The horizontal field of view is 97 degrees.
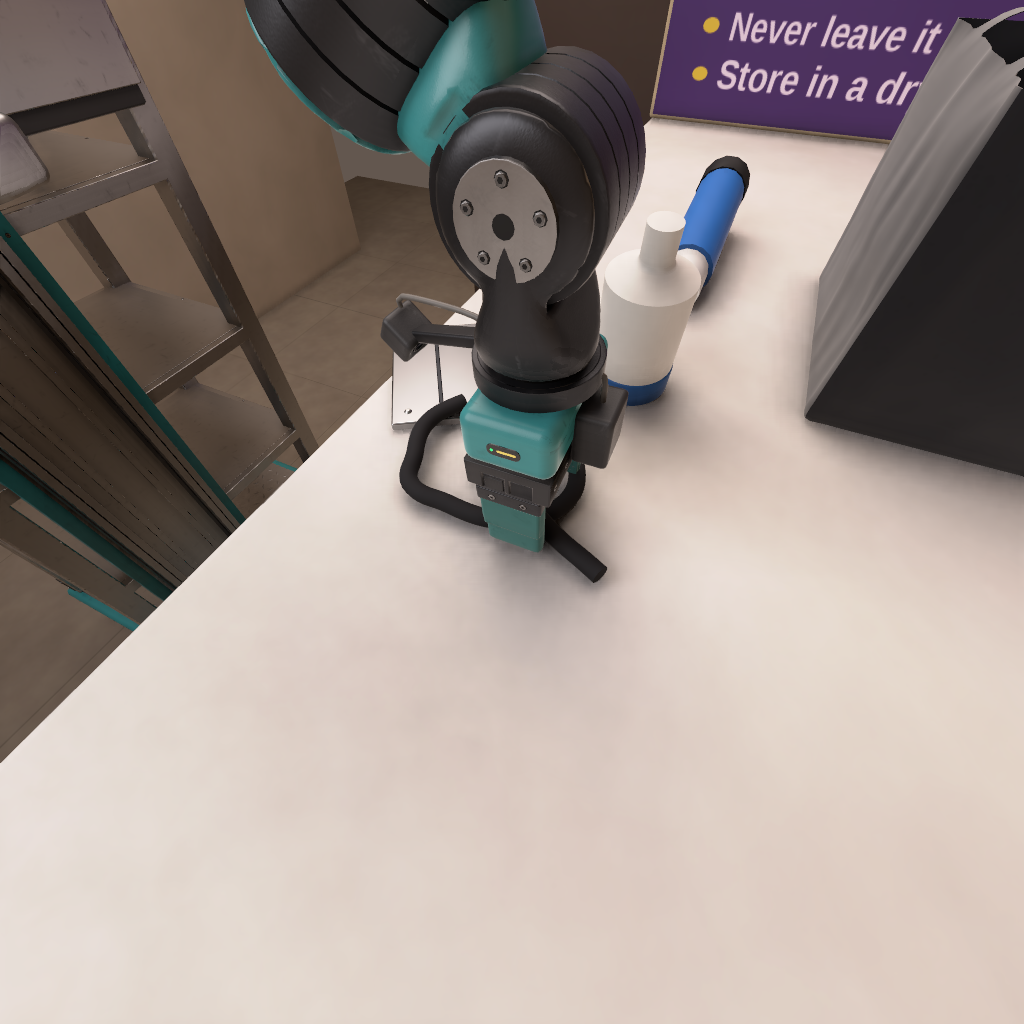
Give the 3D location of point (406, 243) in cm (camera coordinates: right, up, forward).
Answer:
(-59.7, 151.8, 256.1)

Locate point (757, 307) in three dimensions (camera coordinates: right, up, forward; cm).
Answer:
(28.3, 23.6, 52.2)

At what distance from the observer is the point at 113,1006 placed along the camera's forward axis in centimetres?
18.9

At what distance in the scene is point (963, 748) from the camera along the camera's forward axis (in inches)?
9.70

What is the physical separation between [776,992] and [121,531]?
951 millimetres

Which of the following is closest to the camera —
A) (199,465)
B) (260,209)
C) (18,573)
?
(199,465)

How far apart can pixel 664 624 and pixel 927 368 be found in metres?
0.279

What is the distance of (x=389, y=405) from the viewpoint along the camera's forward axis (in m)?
0.420

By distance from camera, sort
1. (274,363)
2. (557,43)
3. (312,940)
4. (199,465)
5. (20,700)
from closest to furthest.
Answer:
(312,940), (199,465), (274,363), (20,700), (557,43)

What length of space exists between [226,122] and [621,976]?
2.504 meters

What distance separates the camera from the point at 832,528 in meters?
0.335

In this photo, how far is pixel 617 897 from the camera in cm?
21.0

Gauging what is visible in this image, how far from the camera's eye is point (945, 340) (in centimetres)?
31.8

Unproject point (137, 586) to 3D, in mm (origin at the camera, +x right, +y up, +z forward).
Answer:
(-694, -138, 840)

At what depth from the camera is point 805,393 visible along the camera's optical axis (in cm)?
42.8

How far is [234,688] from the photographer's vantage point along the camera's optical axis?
26.7cm

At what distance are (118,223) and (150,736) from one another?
6.548ft

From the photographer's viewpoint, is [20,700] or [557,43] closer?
[20,700]

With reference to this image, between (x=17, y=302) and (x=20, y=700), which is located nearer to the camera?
(x=17, y=302)

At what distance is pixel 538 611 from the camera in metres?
0.296

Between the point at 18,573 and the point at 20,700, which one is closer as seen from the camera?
the point at 20,700

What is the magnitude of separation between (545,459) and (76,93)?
0.734 metres

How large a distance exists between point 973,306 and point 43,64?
2.923 feet
